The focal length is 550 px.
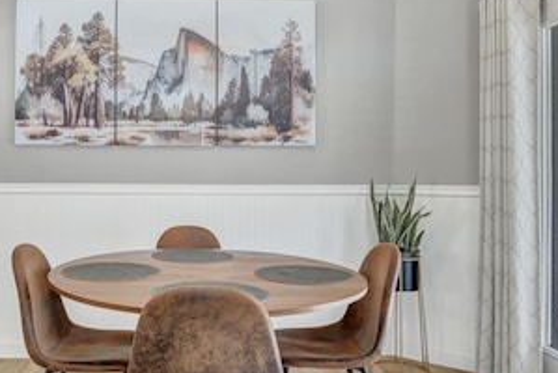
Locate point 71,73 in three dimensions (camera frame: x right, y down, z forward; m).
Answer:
(-1.30, -0.70, 3.29)

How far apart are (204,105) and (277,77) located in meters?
0.49

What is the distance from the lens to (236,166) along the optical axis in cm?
348

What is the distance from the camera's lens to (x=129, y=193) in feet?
11.0

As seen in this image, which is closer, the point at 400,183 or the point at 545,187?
the point at 545,187

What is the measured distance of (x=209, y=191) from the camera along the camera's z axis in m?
3.41

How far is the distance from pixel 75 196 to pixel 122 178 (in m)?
0.31

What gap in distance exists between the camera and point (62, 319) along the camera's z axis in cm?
216

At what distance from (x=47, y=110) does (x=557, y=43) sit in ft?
9.30

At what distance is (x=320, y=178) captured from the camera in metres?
3.56

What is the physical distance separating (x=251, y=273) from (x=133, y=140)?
1.62 m

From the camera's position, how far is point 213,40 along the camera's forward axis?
342cm

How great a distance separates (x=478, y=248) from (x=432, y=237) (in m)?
0.28

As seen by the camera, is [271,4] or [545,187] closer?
[545,187]

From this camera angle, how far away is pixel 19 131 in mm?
3257

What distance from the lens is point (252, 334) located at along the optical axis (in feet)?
4.59

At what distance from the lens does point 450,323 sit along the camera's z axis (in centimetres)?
346

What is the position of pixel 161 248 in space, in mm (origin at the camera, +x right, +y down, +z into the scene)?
(-609, 320, 2745)

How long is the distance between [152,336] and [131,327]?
223 centimetres

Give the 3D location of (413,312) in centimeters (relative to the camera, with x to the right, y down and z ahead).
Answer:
(81, 78, 353)
